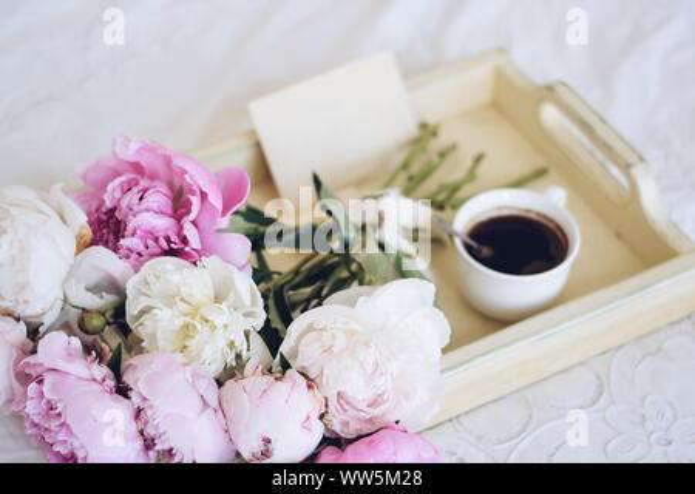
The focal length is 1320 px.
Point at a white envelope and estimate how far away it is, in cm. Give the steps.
Location: (334, 124)
Endpoints: (266, 156), (405, 91)
Size in pixels = √((405 - 266)² + (156 - 91)²) = 153 px
Real size ≈ 12.7 cm
Distance from the camera = focal length · real size / size in pixels = 1320 · 12.7 / 153 = 109.6 cm
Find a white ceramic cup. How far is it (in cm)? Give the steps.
Location: (515, 286)
Endpoints: (499, 318), (528, 190)
Size in pixels = √((528 - 499)² + (318 - 190)²) = 131 px
Real size ≈ 9.7 cm
Distance from the camera = focal length · real size / size in pixels = 1320 · 9.7 / 131 = 97.7 cm
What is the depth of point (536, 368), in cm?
94.8
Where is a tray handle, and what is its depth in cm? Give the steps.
Location: (592, 142)
Endpoints: (544, 87), (635, 192)
Size in pixels = √((635 - 544)² + (192 - 87)²) = 139 px
Real size ≈ 11.0 cm
Distance from the camera = focal length · real size / size in pixels = 1320 · 11.0 / 139 = 104.5 cm
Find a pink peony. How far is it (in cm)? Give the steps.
Location: (162, 206)
Endpoints: (82, 179), (247, 240)
Size in pixels = √((247 - 82)² + (240 - 179)²) = 176 px
Real size ≈ 11.0 cm
Distance from the camera = focal length · real size / size in pixels = 1320 · 11.0 / 176 = 82.5 cm
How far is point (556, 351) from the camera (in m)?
0.941
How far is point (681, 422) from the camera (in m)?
0.950
